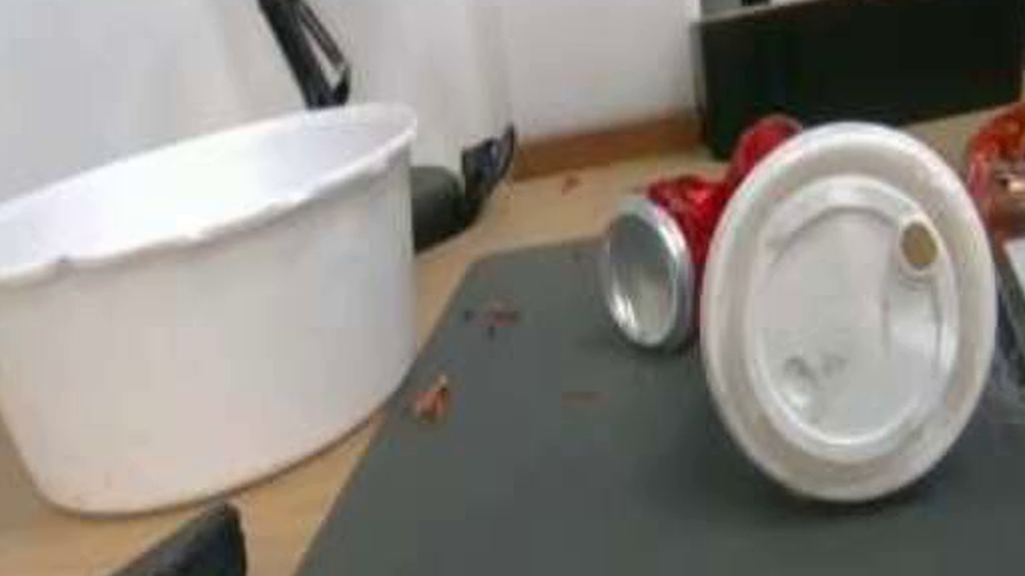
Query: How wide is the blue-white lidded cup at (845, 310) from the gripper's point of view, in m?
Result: roughly 0.090 metres
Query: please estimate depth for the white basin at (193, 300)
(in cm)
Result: roughly 38.1 centimetres
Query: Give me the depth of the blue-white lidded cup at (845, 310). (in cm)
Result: roughly 30.0 centimetres
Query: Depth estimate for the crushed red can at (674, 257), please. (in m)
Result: roughly 0.425 metres
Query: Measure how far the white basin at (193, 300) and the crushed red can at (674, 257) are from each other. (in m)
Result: roughly 0.198 metres
